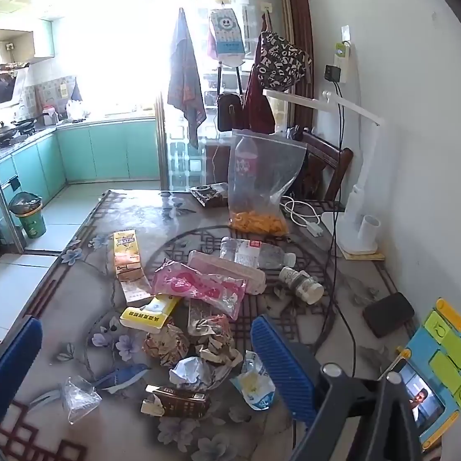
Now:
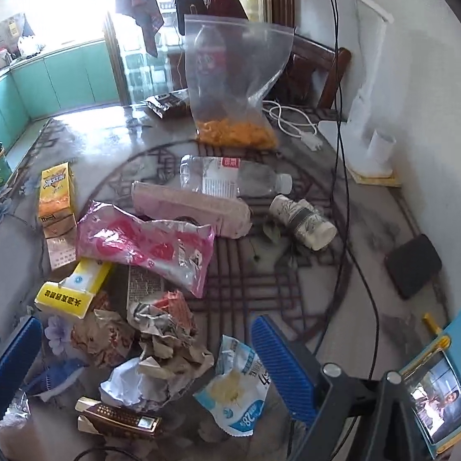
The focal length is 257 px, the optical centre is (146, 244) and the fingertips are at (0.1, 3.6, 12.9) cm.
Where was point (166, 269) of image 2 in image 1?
[216, 302]
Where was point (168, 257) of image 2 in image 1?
[216, 296]
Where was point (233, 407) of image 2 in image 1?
[253, 395]
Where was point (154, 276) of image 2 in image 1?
[207, 307]
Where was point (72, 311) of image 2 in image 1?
[152, 324]
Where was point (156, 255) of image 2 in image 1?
[209, 295]
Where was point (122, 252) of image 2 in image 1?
[188, 291]
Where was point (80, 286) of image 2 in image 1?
[157, 310]
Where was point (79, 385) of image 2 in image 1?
[142, 382]
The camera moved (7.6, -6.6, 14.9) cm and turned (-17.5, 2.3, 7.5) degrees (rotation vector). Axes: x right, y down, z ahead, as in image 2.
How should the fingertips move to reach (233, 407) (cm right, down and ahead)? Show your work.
Match in image 1: (253, 395)
Lens distortion: large, but it has little effect on this depth
Corrected for the turn = (253, 395) rotated by (17.5, -2.3, -7.5) degrees = (242, 290)
Parallax in y = 290 − 407 = -117 px
Pixels from centre = 290 − 244 = 46 px
Depth = (focal length × move down − pixels from centre × move ahead) / parallax = (257 × (-6.6) − 46 × 14.9) / (-117) = (-1696.2 − 685.4) / (-117) = -2381.6 / (-117) = 20.4 cm
Right of the camera ≈ 8.5 cm
Down from the camera ≈ 16.0 cm
Offset = (right, down, depth) − fingertips = (8.5, 16.0, 20.4) − (0.1, 3.6, 12.9) = (8.4, 12.4, 7.5) cm
Would the fingertips close on that exact spot? no
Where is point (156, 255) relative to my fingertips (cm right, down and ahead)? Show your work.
Match in image 1: (209, 295)
Lens distortion: small
Corrected for the turn = (209, 295) rotated by (17.5, -2.3, -7.5) degrees = (199, 208)
Parallax in y = 208 − 255 = -47 px
Pixels from centre = 208 − 244 = -36 px
Depth = (focal length × move down − pixels from centre × move ahead) / parallax = (257 × (-6.6) − (-36) × 14.9) / (-47) = (-1696.2 − (-536.4)) / (-47) = -1159.8 / (-47) = 24.7 cm
Right of the camera = (x − centre x) × depth / focal length = (156 − 146) × 24.7 / 257 = 1.0 cm
Down from the camera = (y − centre y) × depth / focal length = (255 − 244) × 24.7 / 257 = 1.1 cm
Offset = (right, down, depth) − fingertips = (1.0, 1.1, 24.7) − (0.1, 3.6, 12.9) = (0.9, -2.5, 11.8) cm
Would the fingertips close on that exact spot? no
